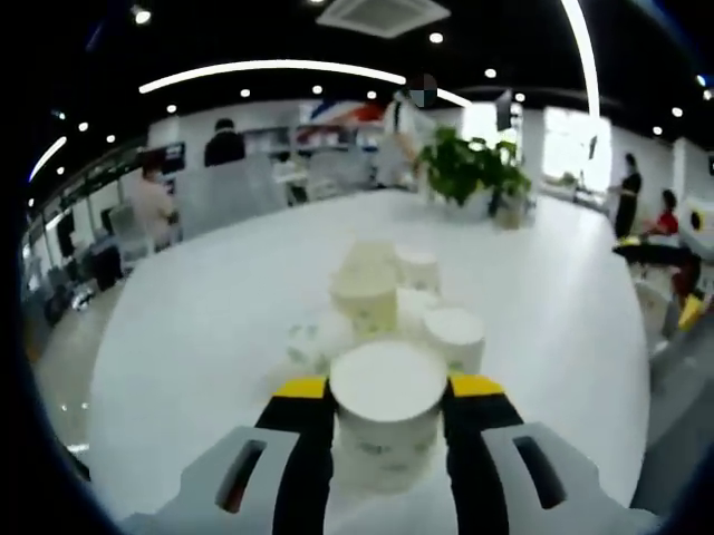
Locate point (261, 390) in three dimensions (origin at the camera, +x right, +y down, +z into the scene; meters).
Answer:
(-0.126, 0.122, 0.205)

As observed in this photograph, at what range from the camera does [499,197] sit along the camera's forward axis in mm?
690

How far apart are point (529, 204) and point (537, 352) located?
62.1 centimetres

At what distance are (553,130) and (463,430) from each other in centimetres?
574.2

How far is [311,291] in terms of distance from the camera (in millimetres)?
374

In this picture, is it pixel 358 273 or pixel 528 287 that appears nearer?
pixel 358 273

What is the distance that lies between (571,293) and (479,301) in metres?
0.209

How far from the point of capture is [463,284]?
38.4 cm

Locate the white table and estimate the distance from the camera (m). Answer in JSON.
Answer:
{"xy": [200, 334], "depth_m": 0.268}

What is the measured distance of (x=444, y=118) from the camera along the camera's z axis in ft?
16.716

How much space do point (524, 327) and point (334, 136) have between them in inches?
221.25

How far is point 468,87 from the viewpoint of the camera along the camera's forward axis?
3.702 meters

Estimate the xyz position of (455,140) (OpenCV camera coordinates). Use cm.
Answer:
(22.1, -39.9, 60.5)

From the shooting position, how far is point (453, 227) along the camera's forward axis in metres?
0.658

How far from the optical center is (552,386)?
0.191 m

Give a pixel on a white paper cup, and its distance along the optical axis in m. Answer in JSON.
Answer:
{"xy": [388, 417], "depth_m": 0.079}

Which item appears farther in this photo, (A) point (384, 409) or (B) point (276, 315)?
(B) point (276, 315)

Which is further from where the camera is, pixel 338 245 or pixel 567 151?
pixel 567 151

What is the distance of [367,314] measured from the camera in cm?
21.5
